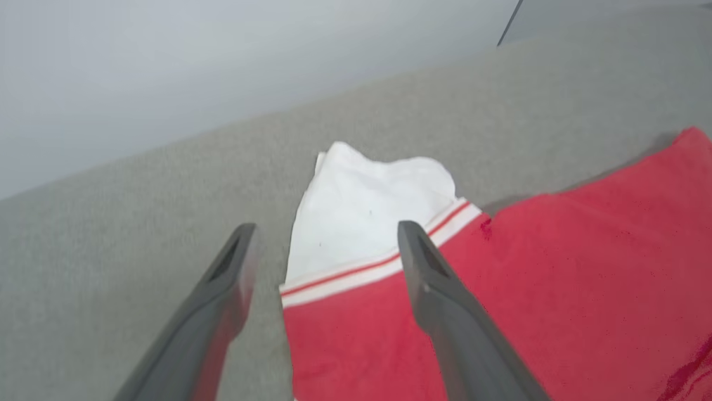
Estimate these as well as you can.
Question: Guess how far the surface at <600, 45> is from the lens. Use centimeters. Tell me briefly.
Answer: Maybe 42.4 cm.

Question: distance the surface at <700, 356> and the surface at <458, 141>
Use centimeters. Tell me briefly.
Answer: Close to 23.9 cm.

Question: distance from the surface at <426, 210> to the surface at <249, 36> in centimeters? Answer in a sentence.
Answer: It comes to 34.4 cm.

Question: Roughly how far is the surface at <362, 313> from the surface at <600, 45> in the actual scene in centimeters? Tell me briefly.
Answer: Looks like 43.7 cm.

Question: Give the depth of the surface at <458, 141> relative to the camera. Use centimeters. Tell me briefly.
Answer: Close to 32.9 cm.

